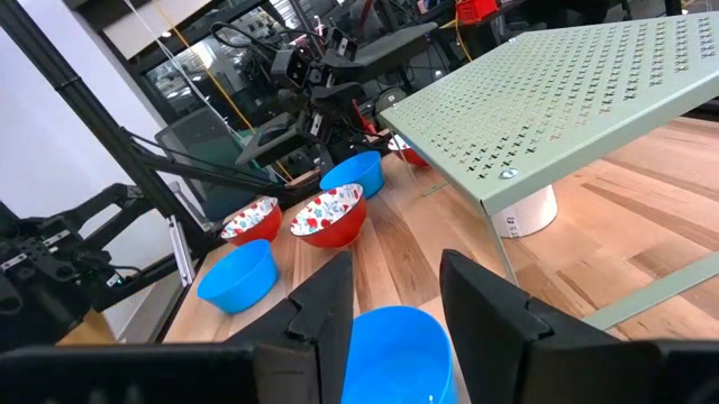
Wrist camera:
vertical gripper-frame offset to the blue bowl seen at (400,370)? Report lengths in cm. Answer in JSON. Count down as positive.
Answer: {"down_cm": 17.2}
Ignoring left-right and up-down, how far ahead of the fingers along the tool axis is the blue bowl seen at (400,370)? Report lengths in cm. Answer in JSON.
Answer: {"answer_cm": 12.9}
